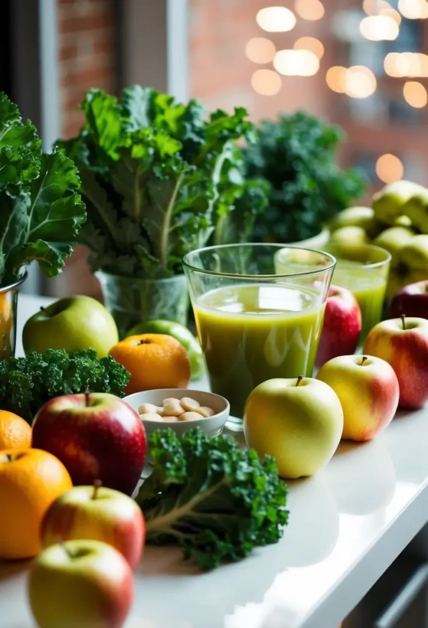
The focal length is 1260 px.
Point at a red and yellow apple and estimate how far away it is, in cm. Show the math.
Position in the image: (92, 439)
Opposite edges: (40, 409), (141, 467)
Apparent span = sqrt((141 - 40)^2 + (467 - 409)^2) = 116 px
Actual span ≈ 7.9 cm
Distance from the camera = focal length * actual span / apparent span = 1260 * 7.9 / 116 = 85.8 cm
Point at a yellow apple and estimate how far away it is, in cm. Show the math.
Position in the image: (294, 424)
Opposite edges: (253, 390), (331, 455)
Apparent span = sqrt((331 - 253)^2 + (455 - 390)^2) = 102 px
Actual span ≈ 7.4 cm
Distance from the camera = focal length * actual span / apparent span = 1260 * 7.4 / 102 = 91.4 cm
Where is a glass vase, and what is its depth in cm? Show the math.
Position in the image: (143, 299)
Opposite edges: (103, 297), (188, 302)
Apparent span = sqrt((188 - 103)^2 + (302 - 297)^2) = 85 px
Actual span ≈ 8.0 cm
Distance from the camera = focal length * actual span / apparent span = 1260 * 8.0 / 85 = 118.6 cm
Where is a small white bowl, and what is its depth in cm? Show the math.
Position in the image: (183, 425)
Opposite edges: (123, 399), (229, 416)
Apparent span = sqrt((229 - 123)^2 + (416 - 399)^2) = 107 px
Actual span ≈ 8.2 cm
Distance from the camera = focal length * actual span / apparent span = 1260 * 8.2 / 107 = 96.6 cm
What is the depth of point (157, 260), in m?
1.179
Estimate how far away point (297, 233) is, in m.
1.449
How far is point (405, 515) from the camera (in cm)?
90.6
